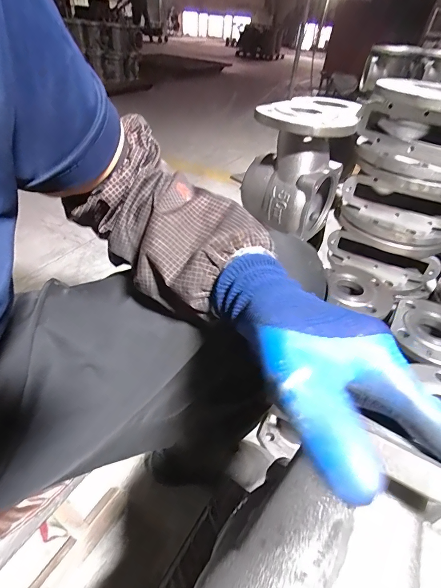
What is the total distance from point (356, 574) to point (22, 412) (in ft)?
0.882

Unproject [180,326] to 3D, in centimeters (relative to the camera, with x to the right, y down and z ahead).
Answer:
(-3.5, 2.9, 30.0)

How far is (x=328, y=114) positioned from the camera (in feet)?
1.758

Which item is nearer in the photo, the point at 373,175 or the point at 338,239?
the point at 373,175

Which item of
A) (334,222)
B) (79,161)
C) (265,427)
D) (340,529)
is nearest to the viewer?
(340,529)

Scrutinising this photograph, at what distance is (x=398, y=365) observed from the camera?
7.07 inches

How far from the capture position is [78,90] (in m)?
0.221

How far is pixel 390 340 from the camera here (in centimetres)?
18.4

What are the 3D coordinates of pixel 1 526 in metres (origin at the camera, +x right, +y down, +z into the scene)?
(-0.225, 0.239, 0.347)

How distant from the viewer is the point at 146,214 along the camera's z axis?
29.8 cm

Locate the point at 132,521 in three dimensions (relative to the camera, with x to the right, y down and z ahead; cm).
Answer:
(-14.8, 38.3, 56.6)

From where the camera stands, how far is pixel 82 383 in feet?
0.996

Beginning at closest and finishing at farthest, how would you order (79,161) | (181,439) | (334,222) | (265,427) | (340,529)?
(340,529)
(79,161)
(181,439)
(265,427)
(334,222)

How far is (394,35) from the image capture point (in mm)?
2016

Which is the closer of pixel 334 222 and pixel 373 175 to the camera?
pixel 373 175

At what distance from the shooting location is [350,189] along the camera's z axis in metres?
0.669

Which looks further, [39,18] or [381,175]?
[381,175]

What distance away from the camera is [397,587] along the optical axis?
173 mm

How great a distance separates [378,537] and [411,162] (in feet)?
1.909

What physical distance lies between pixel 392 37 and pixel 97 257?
2.220 metres

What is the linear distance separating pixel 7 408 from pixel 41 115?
0.229 meters

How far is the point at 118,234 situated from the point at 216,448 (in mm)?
373

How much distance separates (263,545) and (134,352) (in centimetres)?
17.7
